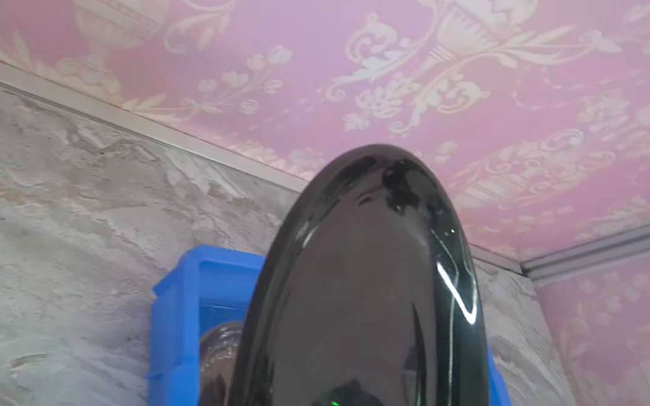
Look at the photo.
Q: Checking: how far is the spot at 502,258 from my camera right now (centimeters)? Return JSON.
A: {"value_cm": 88.6}
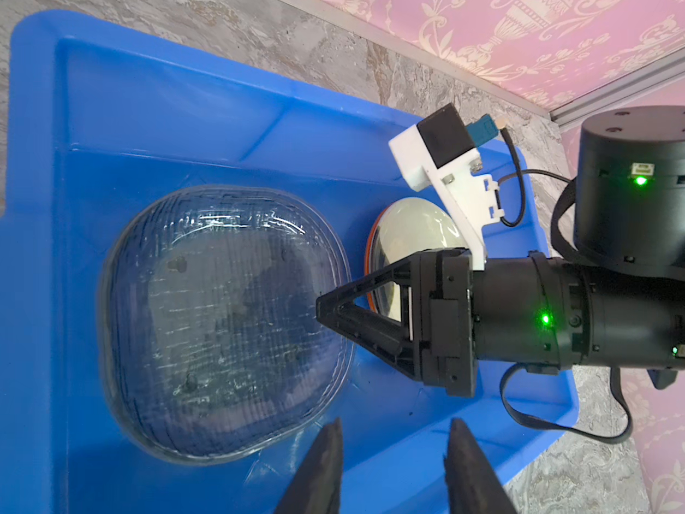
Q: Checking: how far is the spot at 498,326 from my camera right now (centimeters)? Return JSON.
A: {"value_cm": 18.8}
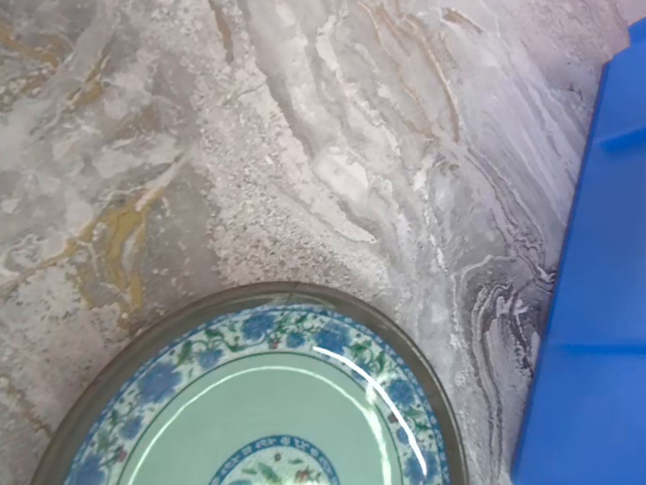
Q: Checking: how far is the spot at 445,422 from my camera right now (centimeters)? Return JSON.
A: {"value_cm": 19.9}
